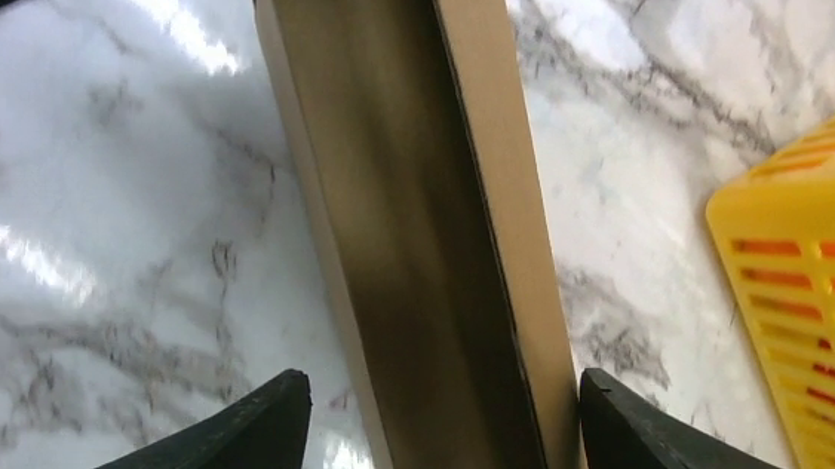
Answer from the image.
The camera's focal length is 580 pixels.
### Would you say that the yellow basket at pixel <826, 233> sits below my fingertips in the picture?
no

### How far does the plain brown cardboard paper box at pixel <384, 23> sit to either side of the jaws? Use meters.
left: 0.013

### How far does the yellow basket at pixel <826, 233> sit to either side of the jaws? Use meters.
right: 0.128

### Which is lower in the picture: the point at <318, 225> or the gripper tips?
the gripper tips

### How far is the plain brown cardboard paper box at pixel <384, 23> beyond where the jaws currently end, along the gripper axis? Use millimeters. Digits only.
54

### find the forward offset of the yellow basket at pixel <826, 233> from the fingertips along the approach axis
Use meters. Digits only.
0.064

